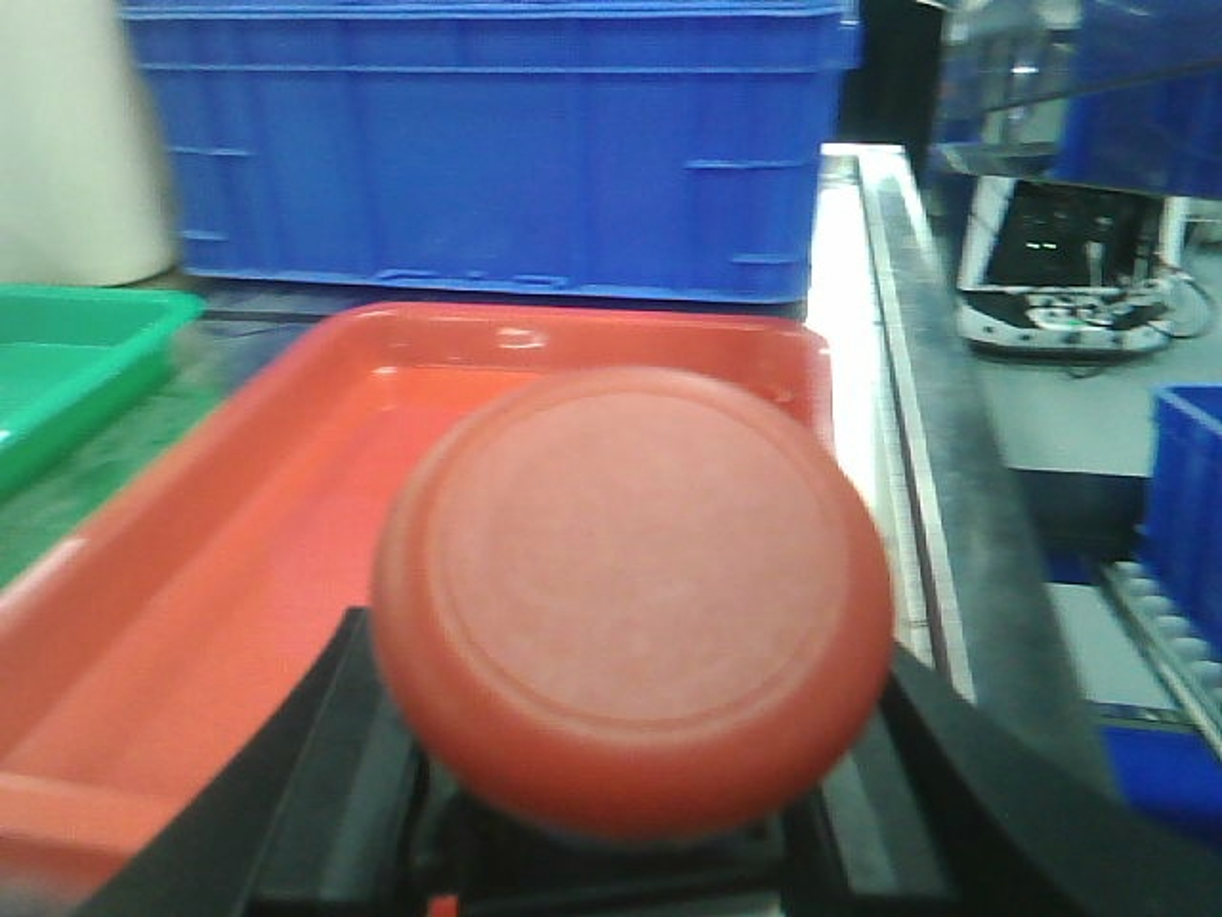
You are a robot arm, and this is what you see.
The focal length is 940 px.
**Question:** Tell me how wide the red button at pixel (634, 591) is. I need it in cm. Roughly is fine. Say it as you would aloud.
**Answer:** Four centimetres.

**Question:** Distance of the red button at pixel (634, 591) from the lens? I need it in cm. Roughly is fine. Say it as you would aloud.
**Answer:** Seven centimetres.

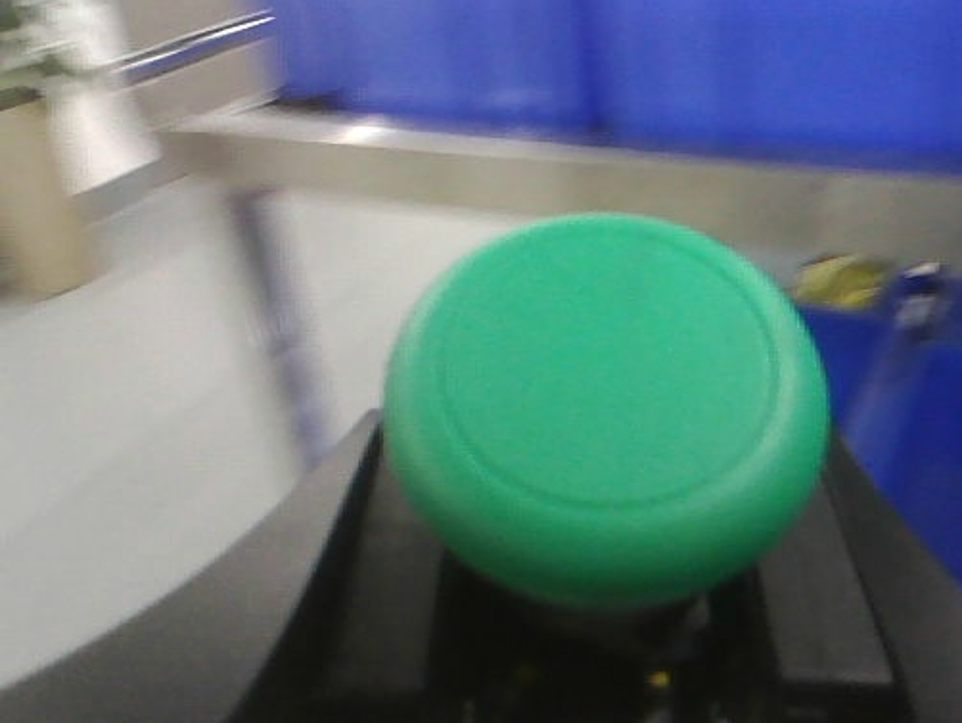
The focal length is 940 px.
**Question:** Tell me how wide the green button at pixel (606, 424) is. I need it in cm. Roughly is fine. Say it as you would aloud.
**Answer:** Four centimetres.

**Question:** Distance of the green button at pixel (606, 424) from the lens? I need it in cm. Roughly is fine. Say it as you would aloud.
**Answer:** Eight centimetres.

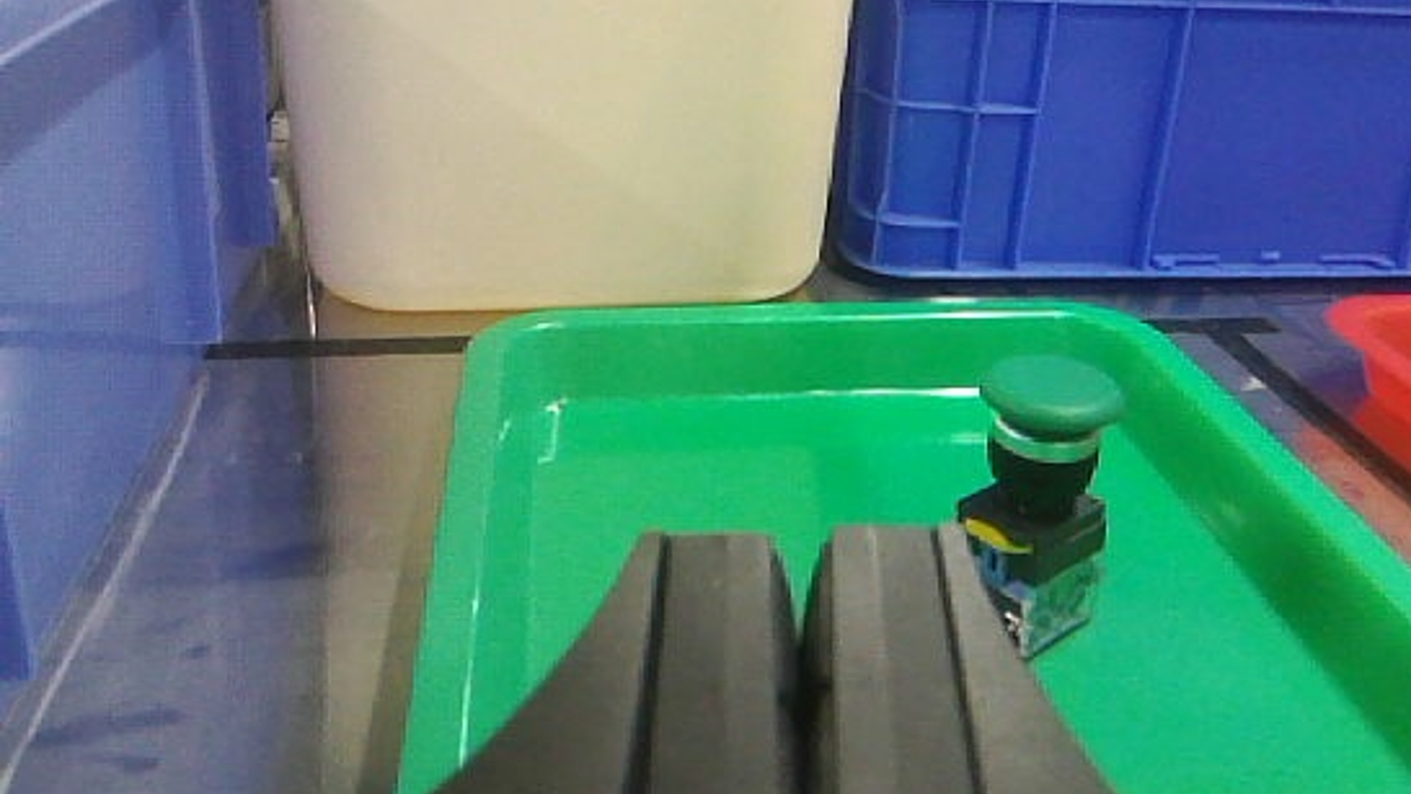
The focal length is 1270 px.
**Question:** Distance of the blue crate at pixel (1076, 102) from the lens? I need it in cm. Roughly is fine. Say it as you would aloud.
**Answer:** Fifty-seven centimetres.

